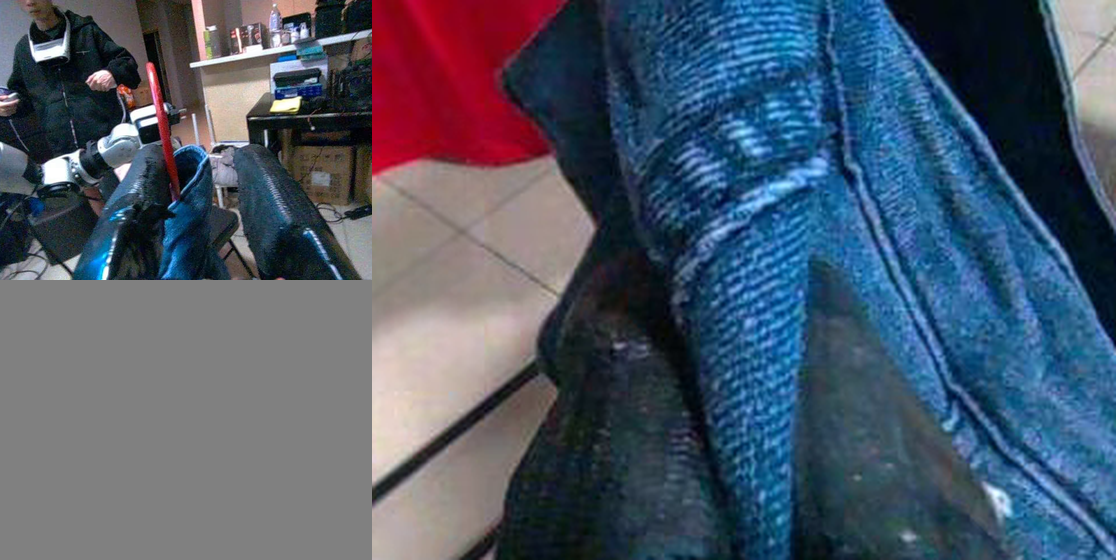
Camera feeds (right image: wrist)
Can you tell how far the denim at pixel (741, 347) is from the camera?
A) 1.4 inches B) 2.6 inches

B

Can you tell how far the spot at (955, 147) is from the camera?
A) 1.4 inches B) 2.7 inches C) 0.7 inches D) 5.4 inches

D

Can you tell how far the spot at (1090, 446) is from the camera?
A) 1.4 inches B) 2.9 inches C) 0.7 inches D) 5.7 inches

D

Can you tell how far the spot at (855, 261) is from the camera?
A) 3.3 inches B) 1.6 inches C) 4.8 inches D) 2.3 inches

C

